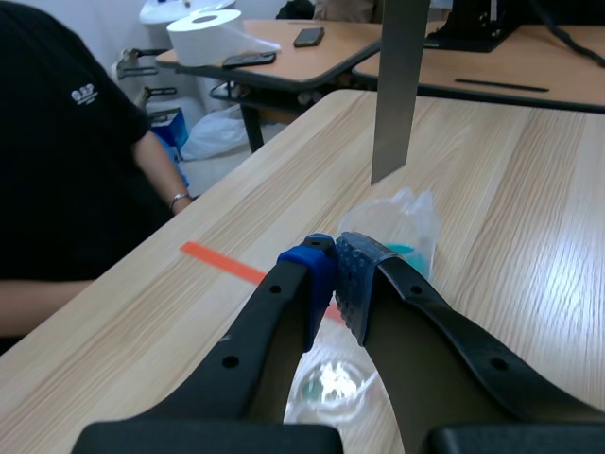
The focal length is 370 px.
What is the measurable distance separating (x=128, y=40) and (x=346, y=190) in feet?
7.53

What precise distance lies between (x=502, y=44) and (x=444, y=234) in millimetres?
703

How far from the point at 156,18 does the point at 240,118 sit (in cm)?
69.9

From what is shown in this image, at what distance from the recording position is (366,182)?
0.55 metres

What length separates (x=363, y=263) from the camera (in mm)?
102

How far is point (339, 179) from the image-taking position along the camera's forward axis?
570mm

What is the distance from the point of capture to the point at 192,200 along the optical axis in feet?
2.60

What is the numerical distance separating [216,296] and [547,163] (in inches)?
19.29

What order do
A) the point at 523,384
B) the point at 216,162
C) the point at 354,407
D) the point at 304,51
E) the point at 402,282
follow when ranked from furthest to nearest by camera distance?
the point at 216,162
the point at 304,51
the point at 354,407
the point at 402,282
the point at 523,384

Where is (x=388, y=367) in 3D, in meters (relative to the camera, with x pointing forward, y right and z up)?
(0.097, 0.022, -0.035)

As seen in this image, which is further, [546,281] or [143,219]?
[143,219]

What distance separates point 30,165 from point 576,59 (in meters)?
1.02

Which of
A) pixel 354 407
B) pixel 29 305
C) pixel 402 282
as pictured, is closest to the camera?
pixel 402 282

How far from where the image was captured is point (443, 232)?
0.45 m

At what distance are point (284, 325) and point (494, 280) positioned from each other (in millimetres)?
369

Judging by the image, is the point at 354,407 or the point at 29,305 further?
the point at 29,305

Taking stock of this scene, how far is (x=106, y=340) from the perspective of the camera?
408 mm

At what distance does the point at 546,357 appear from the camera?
1.052 feet

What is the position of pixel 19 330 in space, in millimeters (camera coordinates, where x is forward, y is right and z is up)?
(529, -413, -138)

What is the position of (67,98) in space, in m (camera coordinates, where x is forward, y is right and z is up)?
(0.598, -0.388, 0.221)

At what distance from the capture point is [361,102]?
76.5cm

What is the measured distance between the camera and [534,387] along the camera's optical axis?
6.1 cm

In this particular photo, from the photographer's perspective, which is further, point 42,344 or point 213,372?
point 42,344
